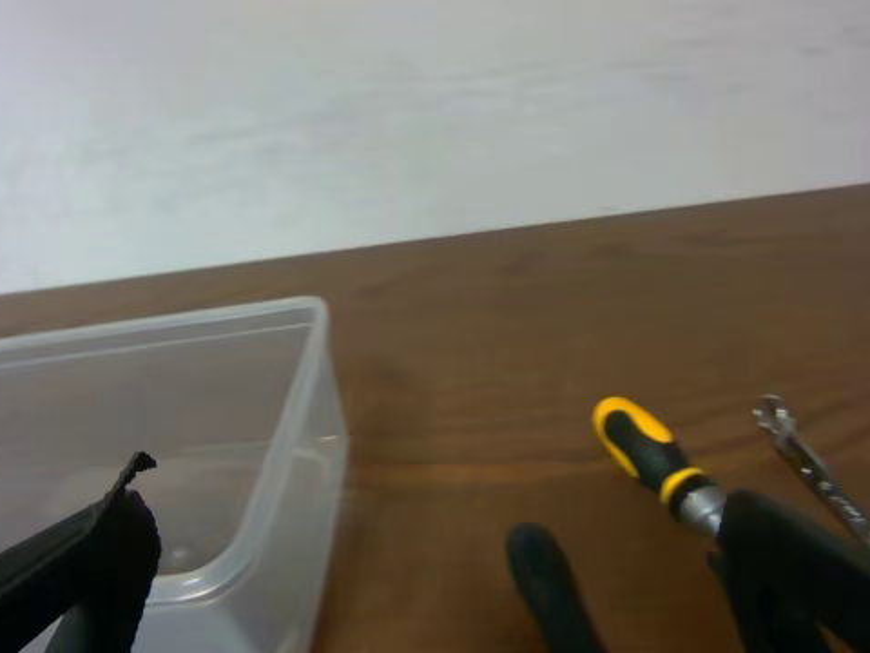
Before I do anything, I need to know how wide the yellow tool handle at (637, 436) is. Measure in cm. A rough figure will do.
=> 3 centimeters
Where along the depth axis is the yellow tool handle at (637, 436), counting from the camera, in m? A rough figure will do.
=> 0.30 meters
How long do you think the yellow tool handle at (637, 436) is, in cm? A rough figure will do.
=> 7 centimeters
